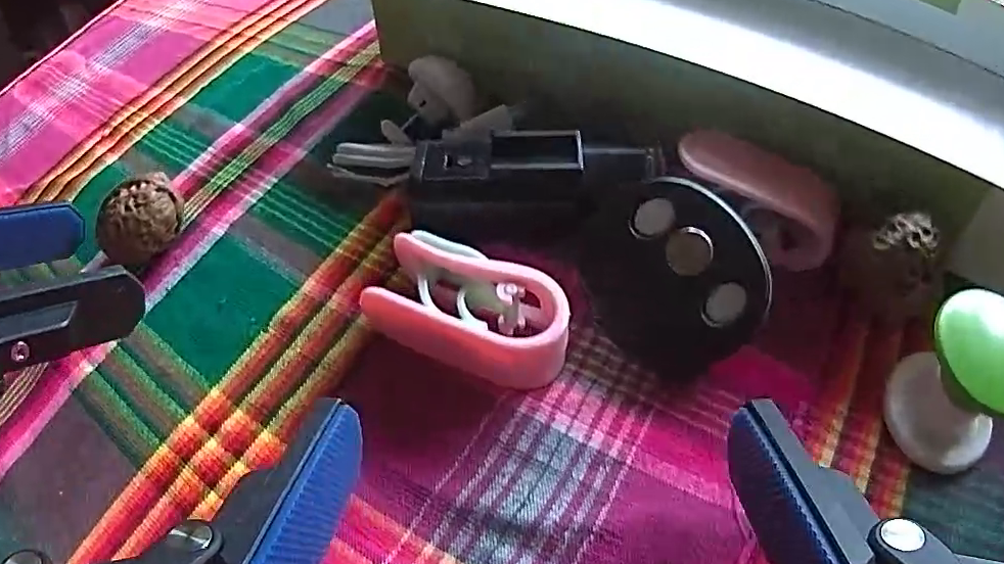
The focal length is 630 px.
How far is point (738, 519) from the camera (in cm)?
11.9
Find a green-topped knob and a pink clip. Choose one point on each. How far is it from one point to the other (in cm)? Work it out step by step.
Green-topped knob: pixel (989, 366), depth ≈ 10.7 cm
Pink clip: pixel (505, 329), depth ≈ 14.0 cm
Offset across the image ≈ 10.3 cm
Depth offset = 14.0 - 10.7 = 3.3 cm
Straight-line distance = sqrt(offset across the image^2 + depth offset^2) = sqrt(10.3^2 + 3.3^2) = 10.8 cm
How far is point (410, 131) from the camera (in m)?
0.193
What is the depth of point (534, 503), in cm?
12.3
